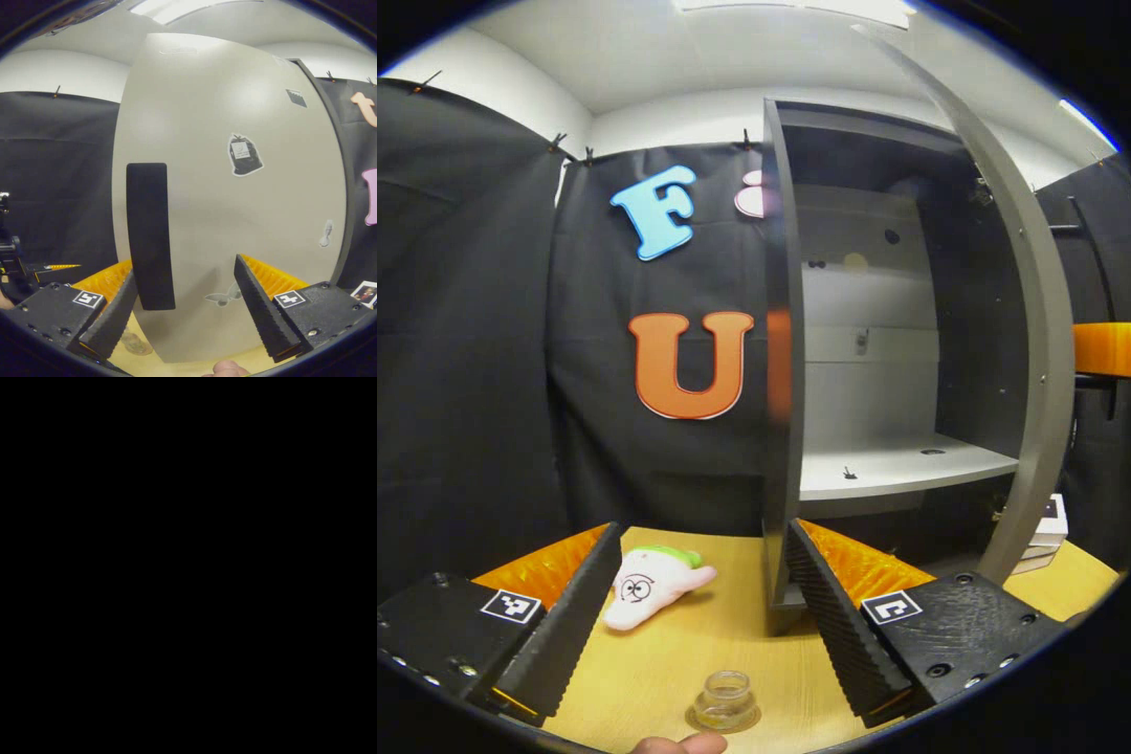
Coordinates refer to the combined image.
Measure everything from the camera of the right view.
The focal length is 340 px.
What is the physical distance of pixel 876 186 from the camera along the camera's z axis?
56.7 cm

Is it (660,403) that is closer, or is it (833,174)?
(833,174)

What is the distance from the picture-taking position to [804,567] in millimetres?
119

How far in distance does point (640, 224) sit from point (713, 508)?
0.854m

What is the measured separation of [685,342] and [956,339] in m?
0.574

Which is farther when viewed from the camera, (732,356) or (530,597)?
(732,356)

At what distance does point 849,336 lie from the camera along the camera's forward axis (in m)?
0.580

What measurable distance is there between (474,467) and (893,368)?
0.890m

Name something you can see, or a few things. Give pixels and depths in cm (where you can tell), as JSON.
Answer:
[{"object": "white plush toy", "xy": [649, 583], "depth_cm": 40.2}, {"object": "grey cabinet", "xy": [781, 346]}, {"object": "small clear glass bottle", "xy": [725, 695]}]

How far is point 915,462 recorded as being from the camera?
41.3 cm

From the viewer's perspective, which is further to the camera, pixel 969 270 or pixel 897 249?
pixel 897 249

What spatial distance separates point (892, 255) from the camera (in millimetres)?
591

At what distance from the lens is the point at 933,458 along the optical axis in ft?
1.396

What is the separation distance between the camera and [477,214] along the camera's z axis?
474mm

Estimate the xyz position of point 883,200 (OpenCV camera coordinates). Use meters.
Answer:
(0.291, -0.427, 0.591)

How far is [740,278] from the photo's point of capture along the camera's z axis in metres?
0.769

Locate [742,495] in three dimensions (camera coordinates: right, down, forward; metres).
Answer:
(-0.020, 0.314, 0.743)

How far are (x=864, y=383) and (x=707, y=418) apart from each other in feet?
1.164
